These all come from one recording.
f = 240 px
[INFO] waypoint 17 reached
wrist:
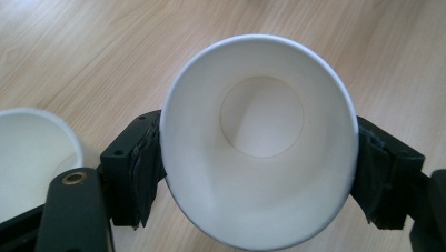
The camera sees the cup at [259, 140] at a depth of 13 cm.
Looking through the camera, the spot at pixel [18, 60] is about 23 cm away.
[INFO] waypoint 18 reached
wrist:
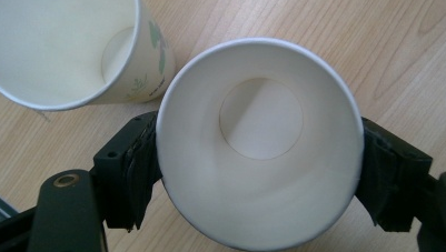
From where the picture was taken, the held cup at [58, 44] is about 13 cm away.
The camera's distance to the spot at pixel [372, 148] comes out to 8 cm.
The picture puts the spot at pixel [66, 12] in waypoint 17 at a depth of 24 cm.
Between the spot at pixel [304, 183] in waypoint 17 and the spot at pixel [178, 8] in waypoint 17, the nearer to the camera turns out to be the spot at pixel [304, 183] in waypoint 17.
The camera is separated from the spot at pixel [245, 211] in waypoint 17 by 9 cm.
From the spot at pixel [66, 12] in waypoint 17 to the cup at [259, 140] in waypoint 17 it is 24 cm.
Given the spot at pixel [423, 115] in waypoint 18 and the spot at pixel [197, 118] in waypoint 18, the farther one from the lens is the spot at pixel [423, 115] in waypoint 18.
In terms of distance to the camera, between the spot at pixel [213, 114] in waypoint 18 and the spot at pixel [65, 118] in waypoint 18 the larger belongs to the spot at pixel [65, 118] in waypoint 18.
